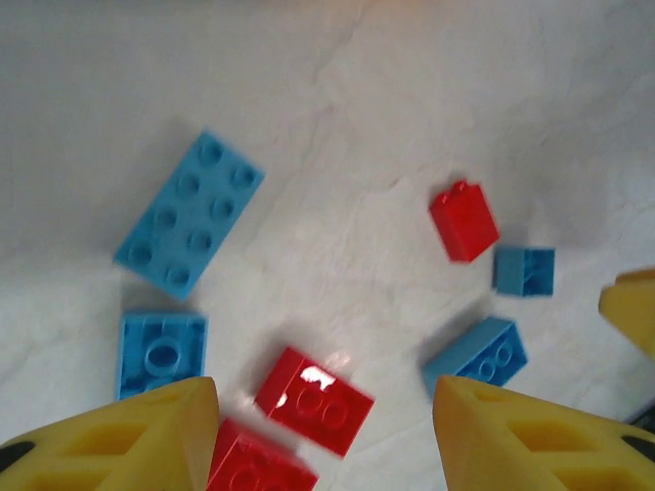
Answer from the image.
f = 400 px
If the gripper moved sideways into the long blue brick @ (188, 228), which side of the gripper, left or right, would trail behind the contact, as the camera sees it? right
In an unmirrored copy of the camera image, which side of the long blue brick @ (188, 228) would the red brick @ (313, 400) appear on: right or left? right
